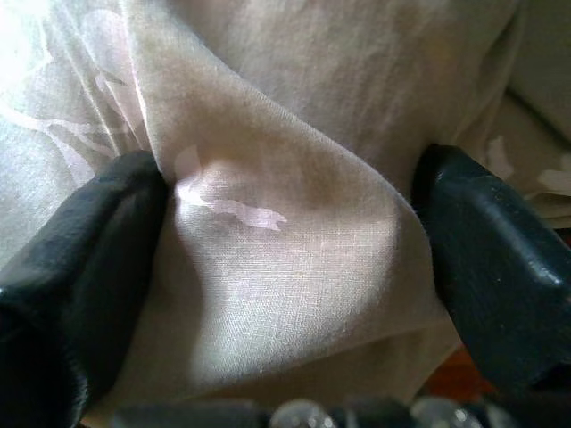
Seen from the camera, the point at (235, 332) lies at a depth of 72 mm.
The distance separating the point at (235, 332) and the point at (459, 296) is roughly 45 mm.
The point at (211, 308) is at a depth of 75 mm.
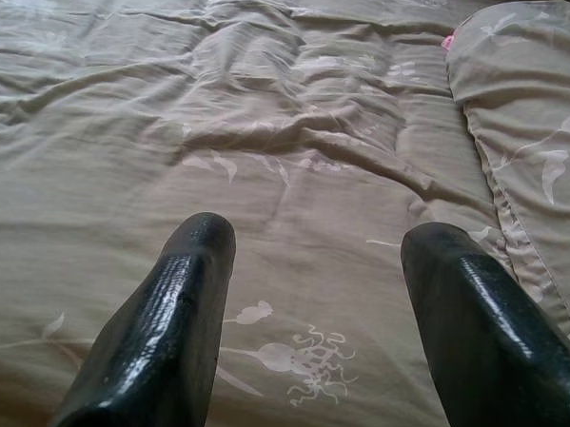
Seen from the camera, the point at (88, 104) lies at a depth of 427 mm.
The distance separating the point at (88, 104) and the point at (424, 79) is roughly 447 mm.
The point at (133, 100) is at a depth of 441 mm.
